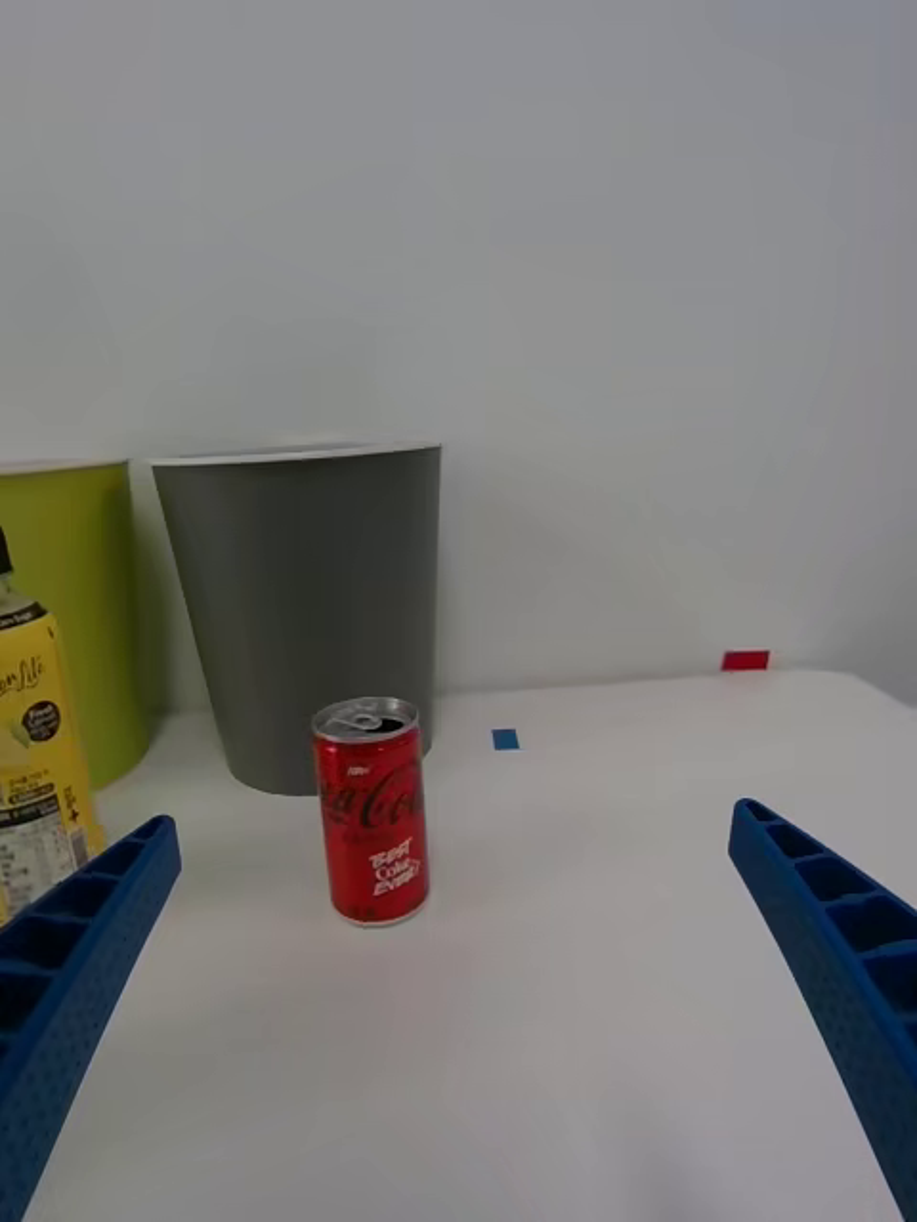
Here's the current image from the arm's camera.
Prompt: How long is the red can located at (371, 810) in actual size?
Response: Roughly 11.4 cm.

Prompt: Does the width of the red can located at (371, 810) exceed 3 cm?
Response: Yep.

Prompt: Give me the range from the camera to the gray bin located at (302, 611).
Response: Roughly 47.3 cm.

